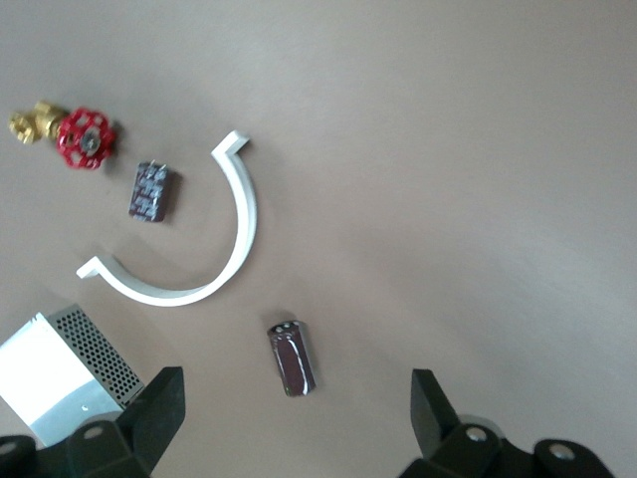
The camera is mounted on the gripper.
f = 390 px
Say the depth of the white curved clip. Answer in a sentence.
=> The z-distance from the camera to the white curved clip is 335mm.
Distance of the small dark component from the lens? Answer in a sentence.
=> The camera is separated from the small dark component by 323mm.
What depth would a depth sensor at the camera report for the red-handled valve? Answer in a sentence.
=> The red-handled valve sits 308mm from the camera.
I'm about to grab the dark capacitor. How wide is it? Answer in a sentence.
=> Edge to edge, the dark capacitor spans 28mm.
